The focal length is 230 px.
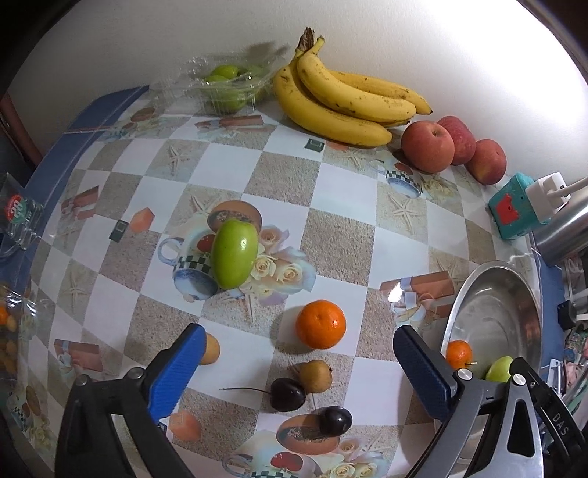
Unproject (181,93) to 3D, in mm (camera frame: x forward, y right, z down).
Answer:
(229, -168, -238)

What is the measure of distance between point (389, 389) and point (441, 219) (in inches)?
7.78

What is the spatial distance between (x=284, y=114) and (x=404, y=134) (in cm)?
16.4

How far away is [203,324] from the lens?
16.9 cm

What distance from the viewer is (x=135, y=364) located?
146mm

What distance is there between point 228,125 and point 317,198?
16.3cm

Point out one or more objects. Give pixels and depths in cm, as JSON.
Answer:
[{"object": "checked counter", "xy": [345, 205], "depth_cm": 21.7}]

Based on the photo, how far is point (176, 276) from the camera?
7.09 inches

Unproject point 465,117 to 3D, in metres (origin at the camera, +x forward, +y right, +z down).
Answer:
(0.256, 0.296, -0.249)

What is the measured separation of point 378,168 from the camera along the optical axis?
0.24 metres

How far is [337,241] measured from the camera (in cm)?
20.4

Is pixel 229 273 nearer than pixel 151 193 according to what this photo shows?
Yes

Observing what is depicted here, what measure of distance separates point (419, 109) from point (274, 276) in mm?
296

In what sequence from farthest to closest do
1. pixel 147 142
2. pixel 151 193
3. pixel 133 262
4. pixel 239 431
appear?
pixel 147 142 → pixel 151 193 → pixel 133 262 → pixel 239 431

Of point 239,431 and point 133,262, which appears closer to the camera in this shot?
point 239,431

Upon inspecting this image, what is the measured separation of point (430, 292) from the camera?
19.7 cm

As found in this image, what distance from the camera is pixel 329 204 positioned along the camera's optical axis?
215mm

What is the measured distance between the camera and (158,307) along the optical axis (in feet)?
0.55
